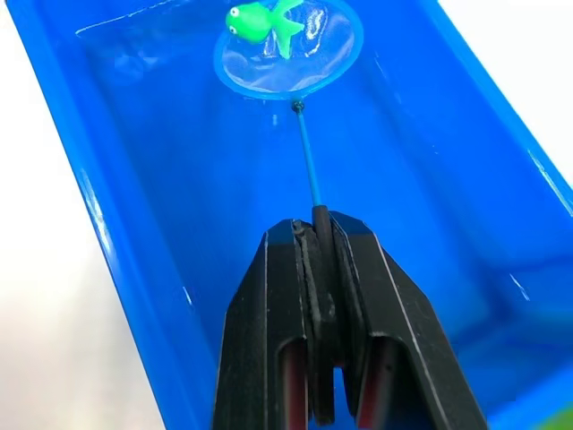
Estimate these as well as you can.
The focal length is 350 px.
Find the distance between the spot at (x=495, y=298) and the camera.
(A) 37.0 centimeters
(B) 4.2 centimeters
(C) 8.7 centimeters
(D) 18.0 centimeters
D
Find the distance between the spot at (x=457, y=47) and the camera.
(A) 16.3 centimeters
(B) 76.3 centimeters
(C) 35.3 centimeters
A
Find the distance between the spot at (x=249, y=61) and the camera.
(A) 25.9 centimeters
(B) 16.7 centimeters
B
Find the distance between the spot at (x=231, y=170) and the camera.
(A) 13.8 centimeters
(B) 19.5 centimeters
B
Find the distance between the spot at (x=44, y=272) and the camera.
(A) 1.9 centimeters
(B) 4.0 centimeters
(C) 17.9 centimeters
(D) 8.5 centimeters
C
